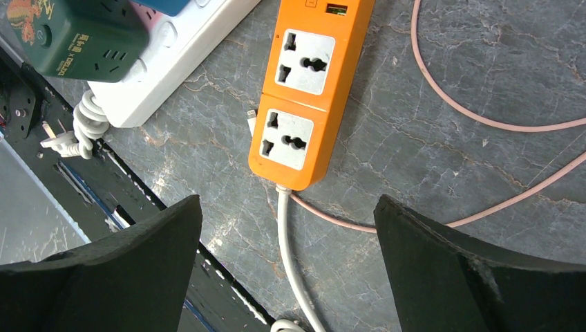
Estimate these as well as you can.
If the wrist camera were aimed at the white power strip located at (188, 34), which way should it pan to aim at the green cube adapter located at (84, 37), left or right?
Left
Which half of the frame is the worse place to drop a tool that must not touch the green cube adapter located at (84, 37), left or right?
Left
Split the photo with one vertical cut so the white power strip located at (188, 34) and the orange power strip located at (322, 25) land in different parts: is the orange power strip located at (322, 25) in the right or left part?
Right
